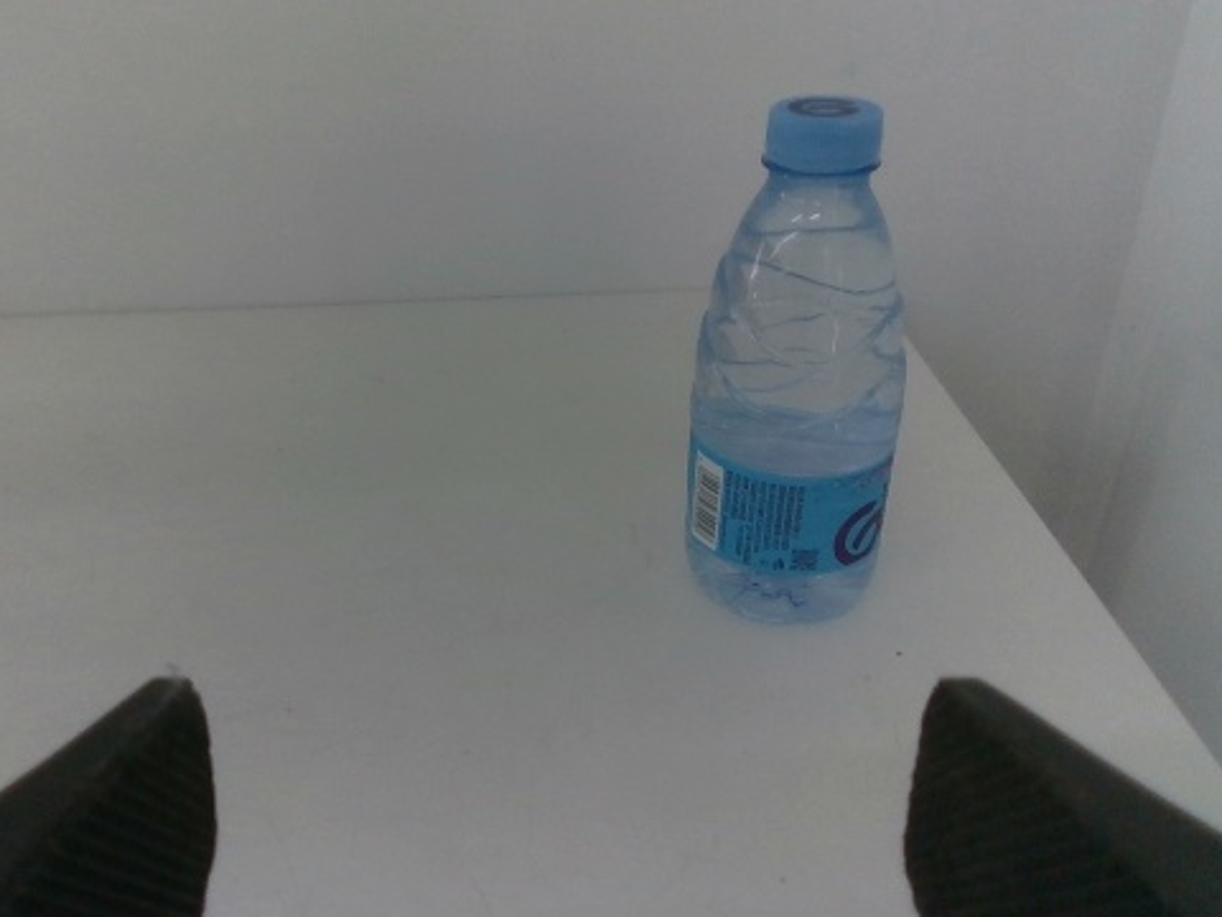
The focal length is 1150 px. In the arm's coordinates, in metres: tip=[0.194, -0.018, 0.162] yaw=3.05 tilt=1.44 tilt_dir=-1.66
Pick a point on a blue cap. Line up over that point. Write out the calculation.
Blue cap: pixel (823, 141)
Going straight down, the gripper lands: below the picture
Offset right in the picture ≈ 0.081 m
Offset up in the picture ≈ 0.226 m
Picture right, in the arm's axes = (cos(yaw), sin(yaw)) = (cos(3.05), sin(3.05)) = (-0.996, 0.091)
Picture up, in the arm's axes = (-sin(yaw), cos(yaw)) = (-0.091, -0.996)
Move = offset right * picture right + offset up * picture up = 0.081 * (-0.996, 0.091) + 0.226 * (-0.091, -0.996) = (-0.101, -0.218) m
Target = tip + move = (0.194, -0.018) + (-0.101, -0.218) = (0.093, -0.236) m
Distance to move = sqrt((-0.101)^2 + (-0.218)^2) = 0.240 m
Lined up before the move (within 0.02 m)? 0.240 >= 0.02, so no
